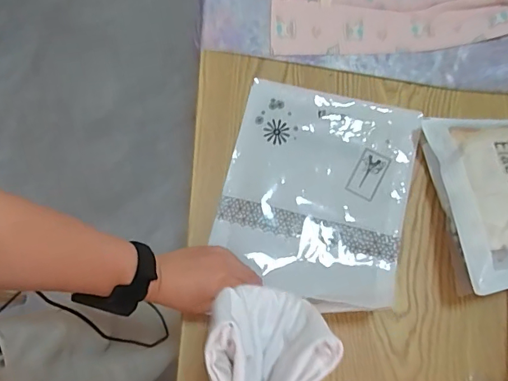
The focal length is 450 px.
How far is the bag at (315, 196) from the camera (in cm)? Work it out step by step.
Opposite edges: (366, 102), (321, 311)
Actual span ≈ 27.6 cm
Apparent span = √((366 - 321)² + (311 - 102)²) = 214 px
Distance from the camera = focal length · actual span / apparent span = 450 · 27.6 / 214 = 58.0 cm
